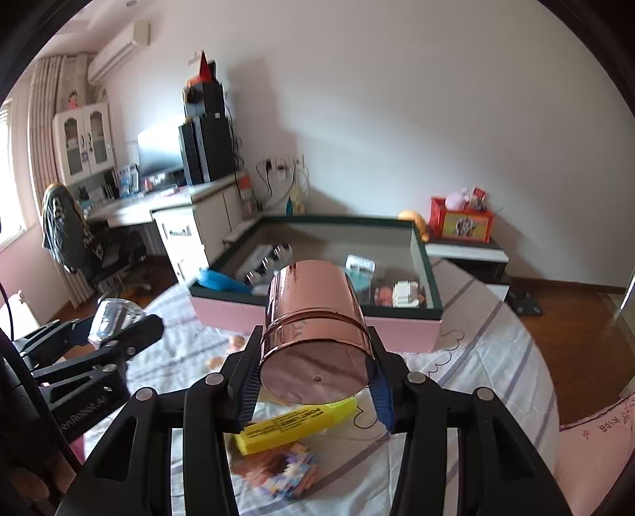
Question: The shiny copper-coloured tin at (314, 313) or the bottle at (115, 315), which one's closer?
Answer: shiny copper-coloured tin

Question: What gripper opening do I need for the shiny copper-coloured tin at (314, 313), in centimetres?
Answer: 4.1

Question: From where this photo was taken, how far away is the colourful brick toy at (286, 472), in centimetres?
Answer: 12.7

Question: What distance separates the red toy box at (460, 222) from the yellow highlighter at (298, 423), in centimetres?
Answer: 123.6

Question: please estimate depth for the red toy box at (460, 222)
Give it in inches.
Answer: 41.7

